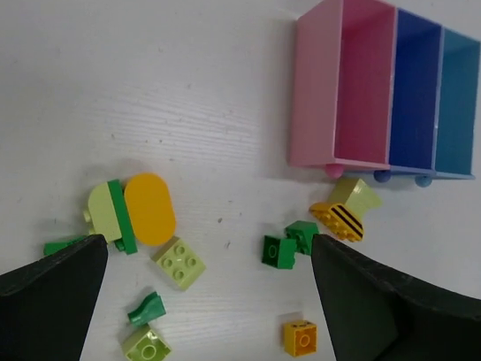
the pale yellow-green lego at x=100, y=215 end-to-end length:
4.3 cm
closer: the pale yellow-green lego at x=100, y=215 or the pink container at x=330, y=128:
The pale yellow-green lego
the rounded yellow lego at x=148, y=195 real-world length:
6.2 cm
